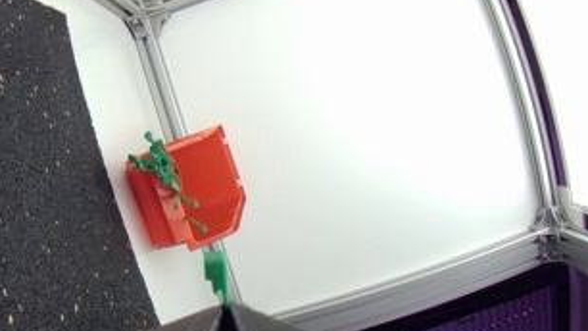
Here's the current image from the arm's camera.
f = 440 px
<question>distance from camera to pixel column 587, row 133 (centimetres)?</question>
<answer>71.5 cm</answer>
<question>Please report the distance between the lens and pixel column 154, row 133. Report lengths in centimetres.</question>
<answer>78.9 cm</answer>
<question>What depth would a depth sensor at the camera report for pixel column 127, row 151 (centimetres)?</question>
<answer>62.1 cm</answer>
